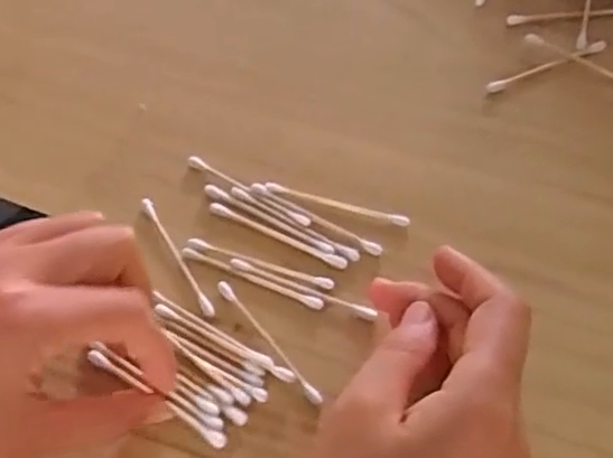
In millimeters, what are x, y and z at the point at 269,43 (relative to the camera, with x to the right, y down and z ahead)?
(-21, -105, 420)

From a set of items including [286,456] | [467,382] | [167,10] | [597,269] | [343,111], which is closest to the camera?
[467,382]

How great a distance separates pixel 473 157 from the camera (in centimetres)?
36.7

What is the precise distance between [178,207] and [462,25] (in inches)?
7.51

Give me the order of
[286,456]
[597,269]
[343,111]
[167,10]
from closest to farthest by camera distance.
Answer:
[286,456] → [597,269] → [343,111] → [167,10]

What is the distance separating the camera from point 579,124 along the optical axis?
1.224ft

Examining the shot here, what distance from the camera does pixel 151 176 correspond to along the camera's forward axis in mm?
370

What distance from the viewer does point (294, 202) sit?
1.164 ft

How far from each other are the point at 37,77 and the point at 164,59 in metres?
0.07

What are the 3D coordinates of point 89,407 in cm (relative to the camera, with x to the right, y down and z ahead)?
(-8.1, 6.6, 27.5)

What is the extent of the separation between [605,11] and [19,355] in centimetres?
35.0

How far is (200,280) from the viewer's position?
0.34 meters

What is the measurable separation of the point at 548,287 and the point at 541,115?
0.10 m

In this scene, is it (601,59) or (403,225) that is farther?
(601,59)

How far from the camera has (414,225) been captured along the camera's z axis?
13.56 inches

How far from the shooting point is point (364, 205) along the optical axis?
0.35 meters

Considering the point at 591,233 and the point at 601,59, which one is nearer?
the point at 591,233

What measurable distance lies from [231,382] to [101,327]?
0.230 feet

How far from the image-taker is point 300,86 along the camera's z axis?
0.40m

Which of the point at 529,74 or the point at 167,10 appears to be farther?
the point at 167,10

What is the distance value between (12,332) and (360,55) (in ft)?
0.81

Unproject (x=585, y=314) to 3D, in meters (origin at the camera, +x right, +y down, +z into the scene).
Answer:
(0.122, 0.037, 0.320)

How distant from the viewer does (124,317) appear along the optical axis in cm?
26.6
